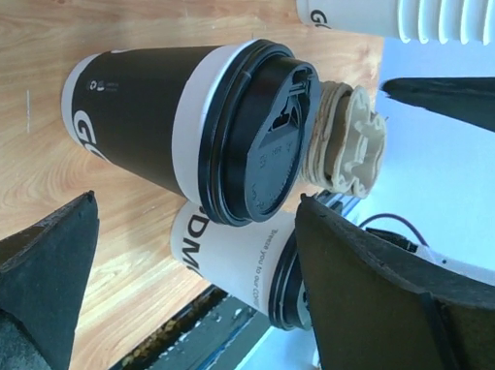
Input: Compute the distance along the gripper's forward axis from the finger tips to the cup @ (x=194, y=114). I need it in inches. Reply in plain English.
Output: Ignoring sideways offset, the cup @ (x=194, y=114) is ahead of the fingertips along the tool axis by 1.5 inches.
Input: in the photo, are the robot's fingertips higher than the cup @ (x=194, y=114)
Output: No.
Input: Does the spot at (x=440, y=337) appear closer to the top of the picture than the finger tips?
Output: No.
